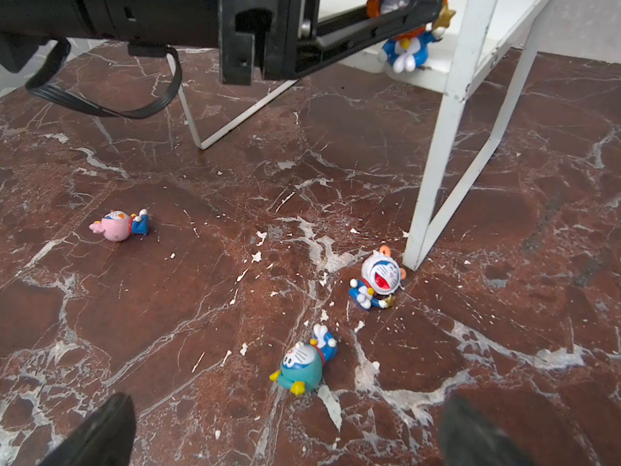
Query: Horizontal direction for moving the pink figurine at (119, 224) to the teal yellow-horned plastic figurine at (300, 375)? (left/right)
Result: right
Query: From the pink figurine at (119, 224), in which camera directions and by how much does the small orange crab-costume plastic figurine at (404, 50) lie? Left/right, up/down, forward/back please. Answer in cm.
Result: 22.3 to the right, 9.2 up, 15.3 back
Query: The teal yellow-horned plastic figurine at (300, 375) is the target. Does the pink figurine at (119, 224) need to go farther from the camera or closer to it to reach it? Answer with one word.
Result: closer
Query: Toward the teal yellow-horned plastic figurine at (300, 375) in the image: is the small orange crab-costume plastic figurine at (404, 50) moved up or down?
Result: down
